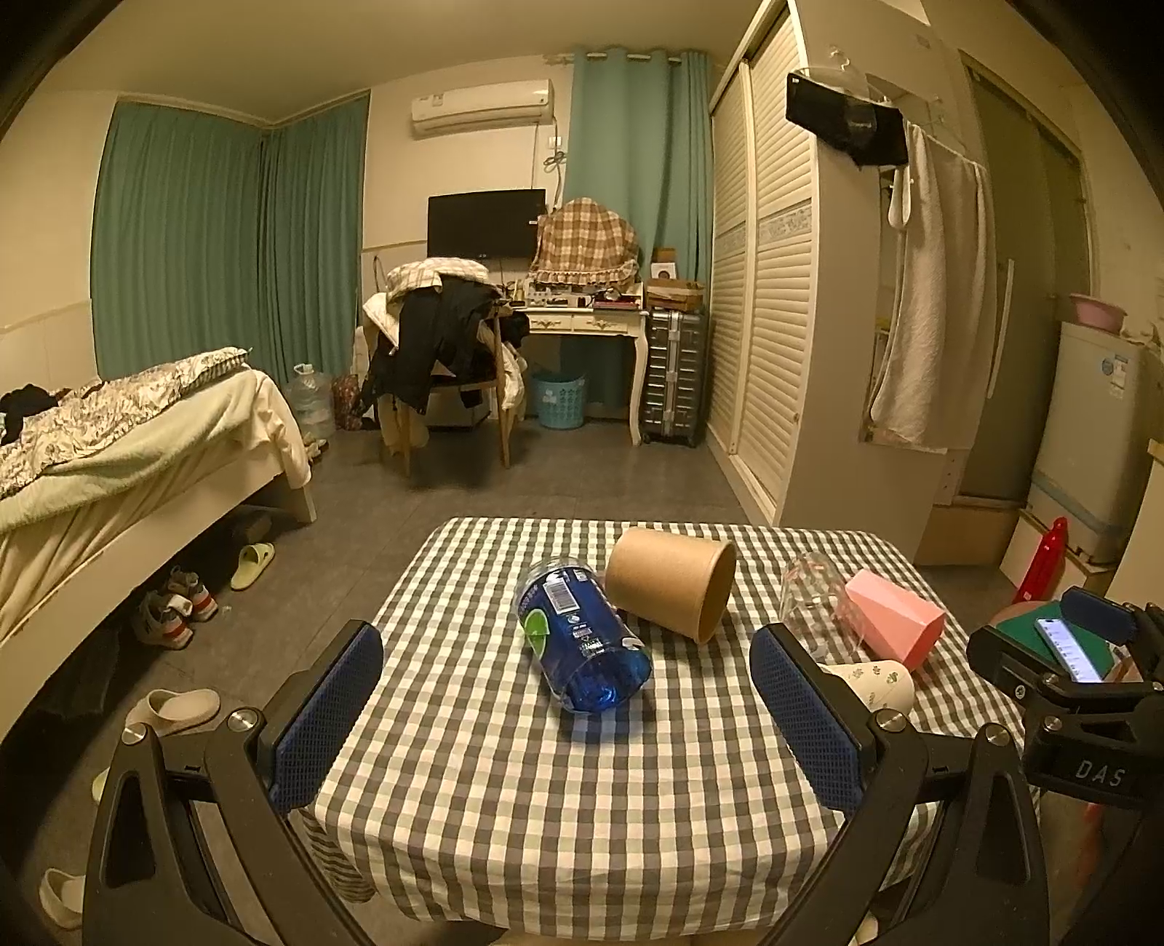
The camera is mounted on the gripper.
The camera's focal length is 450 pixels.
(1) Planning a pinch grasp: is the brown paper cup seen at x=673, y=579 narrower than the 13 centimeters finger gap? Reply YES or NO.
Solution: YES
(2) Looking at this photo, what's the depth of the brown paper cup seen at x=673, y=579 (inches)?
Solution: 12.8 inches
